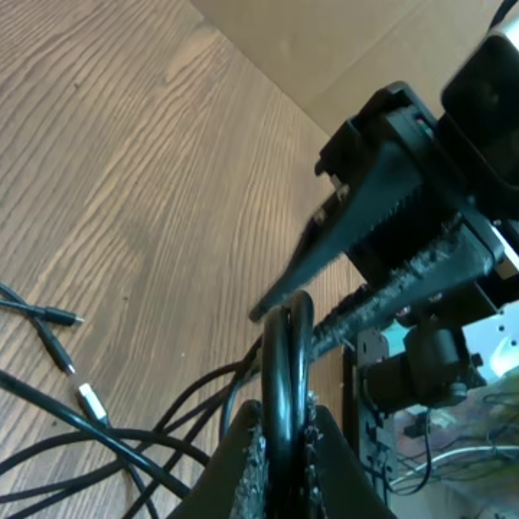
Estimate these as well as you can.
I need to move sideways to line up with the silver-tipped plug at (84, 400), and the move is 15.7 cm left.
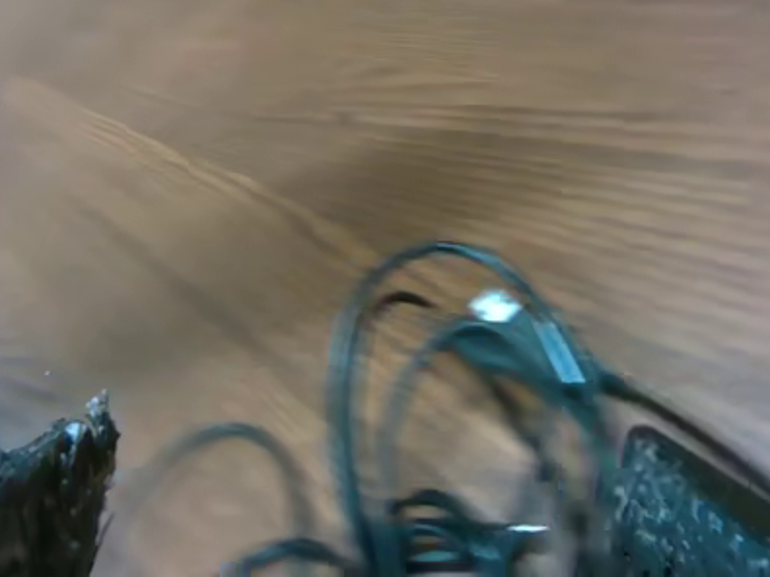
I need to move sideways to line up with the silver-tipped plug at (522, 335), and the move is 5.8 cm right.
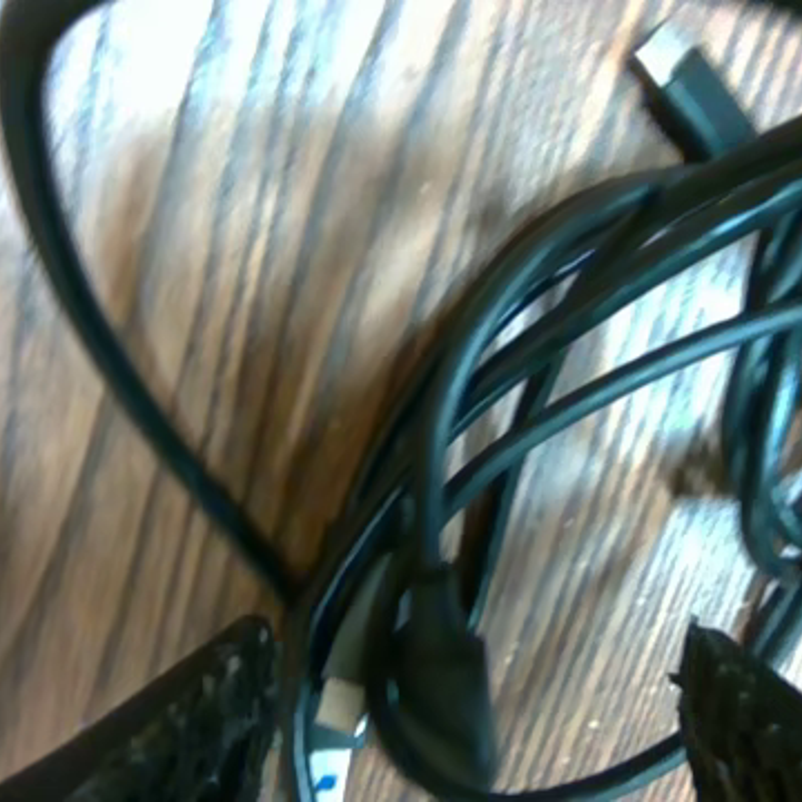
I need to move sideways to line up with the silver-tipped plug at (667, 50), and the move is 3.0 cm right.
